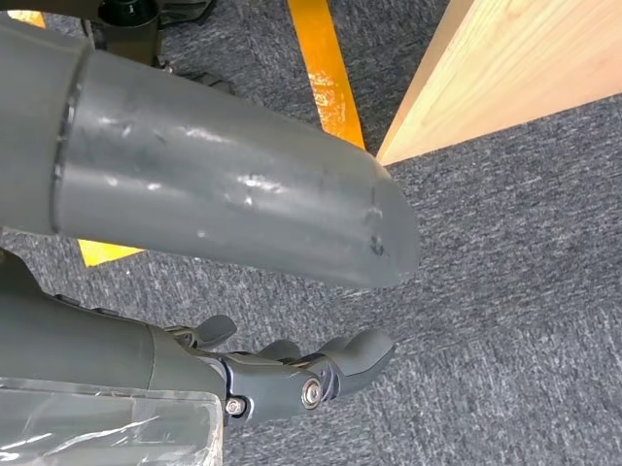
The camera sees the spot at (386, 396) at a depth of 27.5 in.
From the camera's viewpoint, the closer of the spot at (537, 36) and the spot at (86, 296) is the spot at (537, 36).
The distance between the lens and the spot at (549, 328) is 26.8 in.
